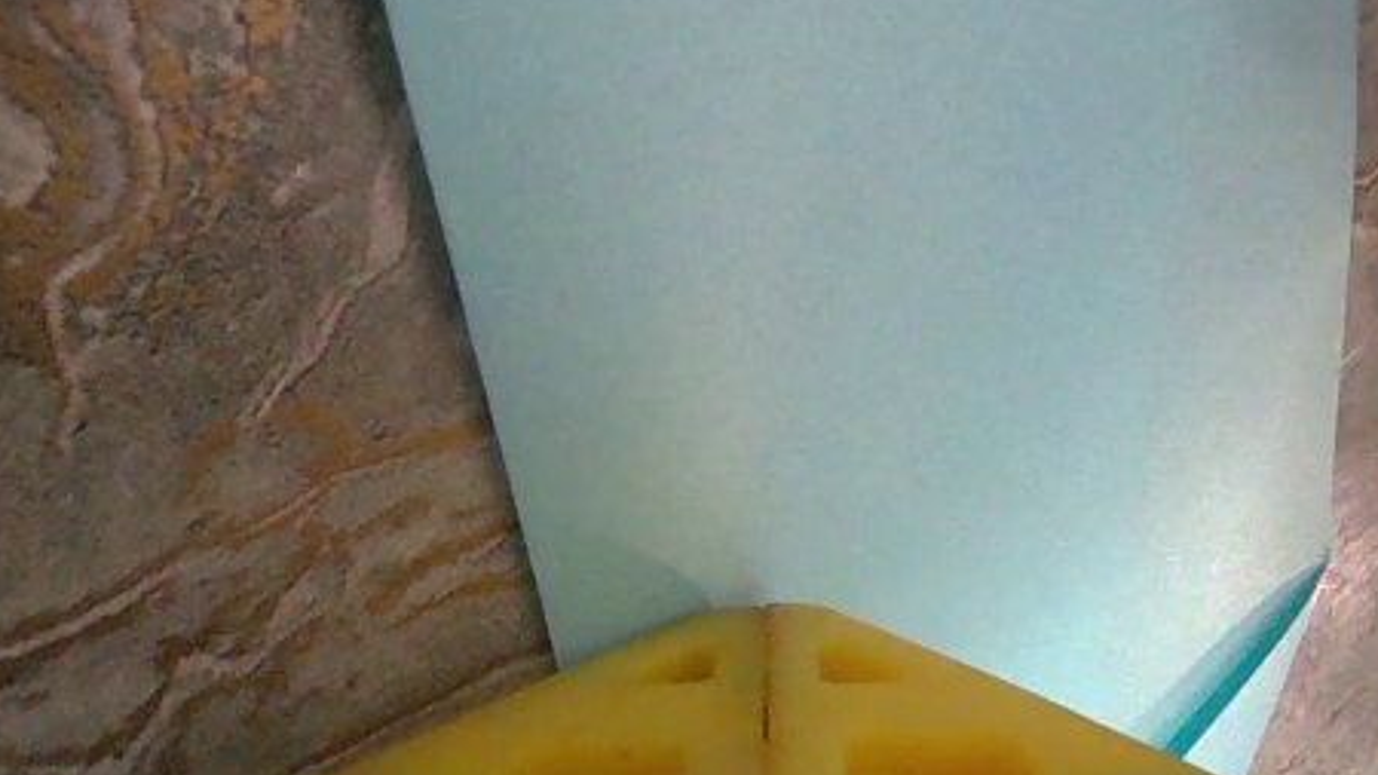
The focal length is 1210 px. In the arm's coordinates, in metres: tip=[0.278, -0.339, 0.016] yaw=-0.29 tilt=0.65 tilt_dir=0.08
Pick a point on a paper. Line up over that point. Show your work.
Paper: at (911, 163)
Going straight down, the gripper lands at: (747, 669)
Error right in the image ≈ 0.014 m
Error up in the image ≈ 0.038 m
Image right, in the arm's axes = (cos(yaw), sin(yaw)) = (cos(-0.29), sin(-0.29)) = (0.958, -0.286)
Image up, in the arm's axes = (-sin(yaw), cos(yaw)) = (0.286, 0.958)
Move = error right × image right + error up × image up = 0.014 × (0.958, -0.286) + 0.038 × (0.286, 0.958) = (0.024, 0.032) m
New position = tip + move = (0.278, -0.339) + (0.024, 0.032) = (0.302, -0.307) m
Length of the move = √(0.024² + 0.032²) = 0.040 m
Lined up already (within 0.02 m)? 0.040 ≥ 0.02, so no
